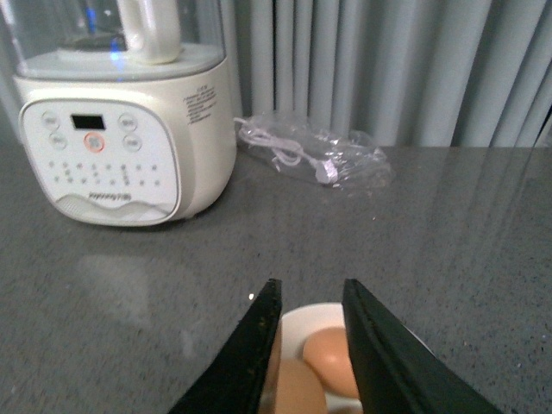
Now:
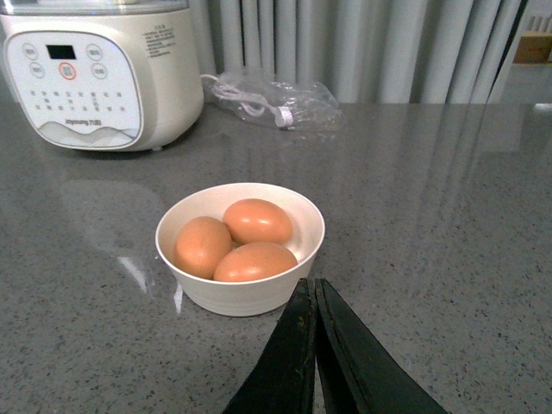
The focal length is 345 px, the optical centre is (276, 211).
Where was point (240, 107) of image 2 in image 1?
[274, 157]
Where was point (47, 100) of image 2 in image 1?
[68, 172]
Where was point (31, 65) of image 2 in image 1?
[51, 135]
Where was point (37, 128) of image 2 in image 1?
[54, 201]
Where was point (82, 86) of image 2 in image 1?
[111, 159]
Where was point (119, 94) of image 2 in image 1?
[154, 167]
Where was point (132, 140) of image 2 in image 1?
[166, 215]
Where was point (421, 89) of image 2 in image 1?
[463, 130]
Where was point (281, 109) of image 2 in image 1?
[326, 165]
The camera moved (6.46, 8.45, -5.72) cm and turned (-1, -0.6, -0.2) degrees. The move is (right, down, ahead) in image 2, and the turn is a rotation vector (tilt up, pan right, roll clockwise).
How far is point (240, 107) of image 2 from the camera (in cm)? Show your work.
Same point in image 1: (274, 157)
Lens distortion: small
With the camera's turn undone = (274, 157) rotated by (1, 0.6, 0.2) degrees = (278, 151)
Disparity in y = 151 − 107 = 44 px
Pixels from centre = 151 − 211 = -60 px
Depth = (focal length × move down − pixels from centre × move ahead) ÷ disparity = (345 × 8.45 − (-60) × (-5.72)) ÷ 44 = (2915.25 − 343.2) ÷ 44 = 2572.05 ÷ 44 = 58.5 cm
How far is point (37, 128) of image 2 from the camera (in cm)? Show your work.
Same point in image 1: (54, 201)
Lens distortion: small
With the camera's turn undone = (54, 201) rotated by (1, 0.6, 0.2) degrees = (59, 194)
Disparity in y = 194 − 128 = 66 px
Pixels from centre = 194 − 211 = -17 px
Depth = (focal length × move down − pixels from centre × move ahead) ÷ disparity = (345 × 8.45 − (-17) × (-5.72)) ÷ 66 = (2915.25 − 97.24) ÷ 66 = 2818.01 ÷ 66 = 42.7 cm
